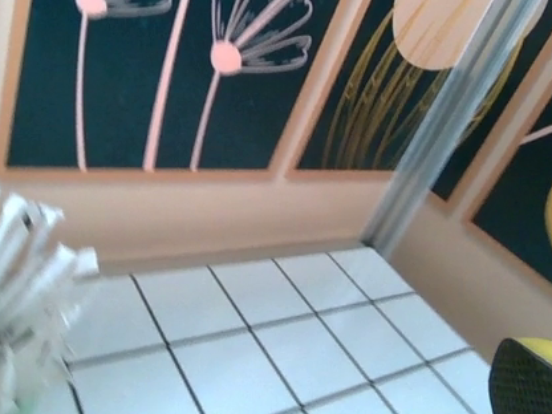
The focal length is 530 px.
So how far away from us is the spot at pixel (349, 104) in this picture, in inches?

roughly 26.0 in

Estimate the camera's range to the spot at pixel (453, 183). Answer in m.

roughly 0.789 m

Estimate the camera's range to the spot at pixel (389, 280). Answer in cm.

roughly 76.8 cm

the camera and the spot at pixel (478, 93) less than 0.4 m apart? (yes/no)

no

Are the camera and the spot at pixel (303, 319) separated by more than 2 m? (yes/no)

no

